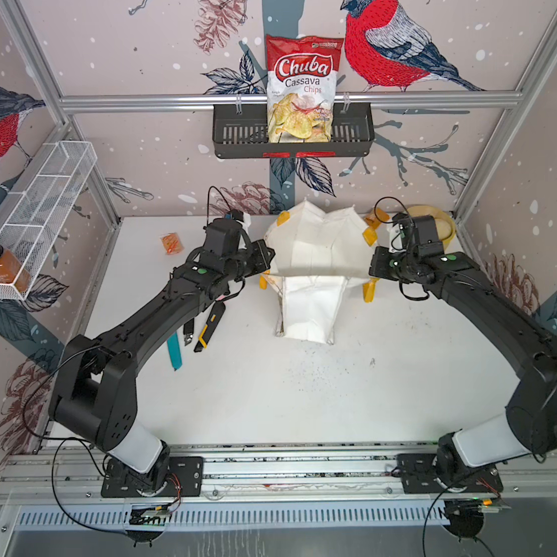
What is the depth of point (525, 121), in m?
0.964
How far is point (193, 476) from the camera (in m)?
0.739
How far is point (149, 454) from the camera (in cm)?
62.3
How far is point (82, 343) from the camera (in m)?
0.457
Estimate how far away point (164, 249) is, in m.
1.139
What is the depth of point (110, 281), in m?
1.074
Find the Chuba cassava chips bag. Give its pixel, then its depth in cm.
(300, 71), 86.6 cm
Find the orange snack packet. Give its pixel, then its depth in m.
(172, 244), 1.134 m
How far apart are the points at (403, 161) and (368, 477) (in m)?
0.879
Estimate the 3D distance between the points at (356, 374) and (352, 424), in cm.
11.7
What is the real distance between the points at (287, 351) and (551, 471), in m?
0.604
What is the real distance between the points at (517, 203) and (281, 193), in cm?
68.3
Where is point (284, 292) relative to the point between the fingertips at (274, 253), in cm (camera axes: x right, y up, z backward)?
2.0, -8.2, 7.3
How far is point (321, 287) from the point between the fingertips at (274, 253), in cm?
14.0
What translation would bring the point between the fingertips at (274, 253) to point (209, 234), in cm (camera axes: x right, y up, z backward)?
-12.0, 3.7, 20.0
